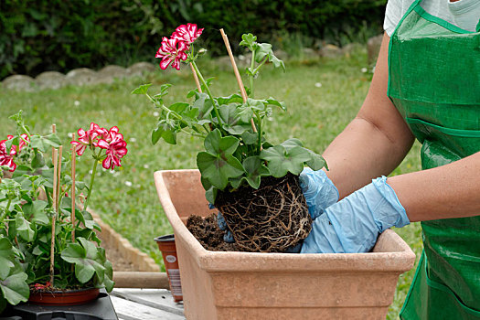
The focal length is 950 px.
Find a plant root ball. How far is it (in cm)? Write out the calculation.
Location: (266, 215)
Opposite edges: (222, 214), (309, 214)
Apparent span = 309 - 222 = 87 px
Real span ≈ 11.6 cm
Depth = focal length · real span / apparent span = 950 · 11.6 / 87 = 126.7 cm
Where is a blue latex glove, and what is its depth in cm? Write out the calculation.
Location: (357, 220)
Opposite edges: (301, 251), (398, 198)
Apparent span = √((398 - 301)² + (251 - 198)²) = 111 px
Real span ≈ 15.1 cm
Depth = focal length · real span / apparent span = 950 · 15.1 / 111 = 129.2 cm
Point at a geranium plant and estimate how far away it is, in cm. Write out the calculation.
Location: (230, 132)
Opposite edges: (176, 29), (291, 245)
Apparent span = √((291 - 176)² + (245 - 29)²) = 245 px
Real span ≈ 32.5 cm
Depth = focal length · real span / apparent span = 950 · 32.5 / 245 = 126.0 cm
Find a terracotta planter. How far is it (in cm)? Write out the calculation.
Location: (64, 297)
Opposite edges: (28, 299), (99, 293)
Apparent span = √((99 - 28)² + (299 - 293)²) = 71 px
Real span ≈ 10.3 cm
Depth = focal length · real span / apparent span = 950 · 10.3 / 71 = 137.8 cm
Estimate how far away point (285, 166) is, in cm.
123.9
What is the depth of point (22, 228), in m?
1.33
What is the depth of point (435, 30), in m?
1.45
